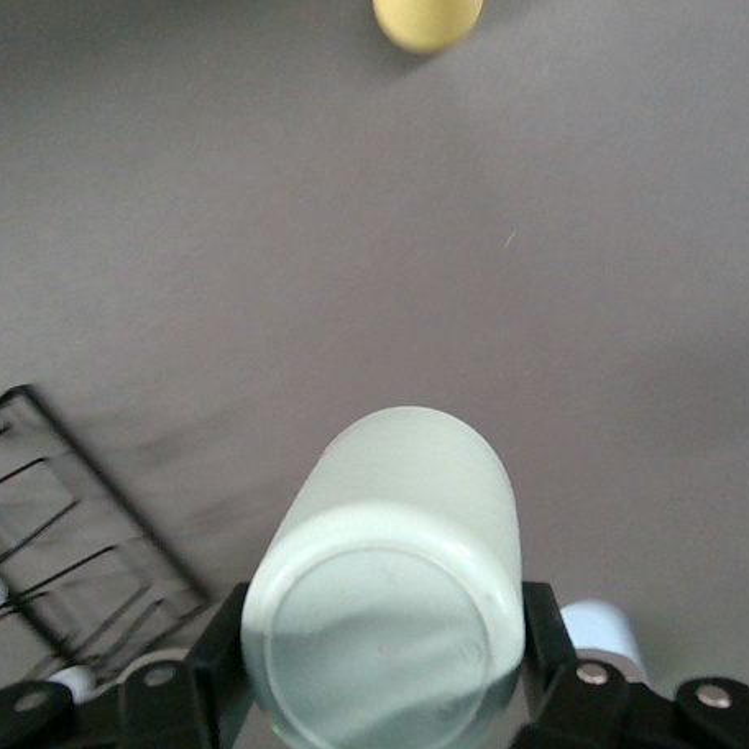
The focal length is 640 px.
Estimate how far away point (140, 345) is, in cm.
48.1
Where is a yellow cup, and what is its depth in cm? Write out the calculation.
Position in the image: (419, 25)
Opposite edges: (381, 27), (472, 27)
Apparent size = 472 - 381 = 91 px
Physical size ≈ 6.1 cm
Depth = focal length × physical size / apparent size = 640 × 6.1 / 91 = 42.9 cm
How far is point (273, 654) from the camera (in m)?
0.126
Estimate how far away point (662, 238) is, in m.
0.469
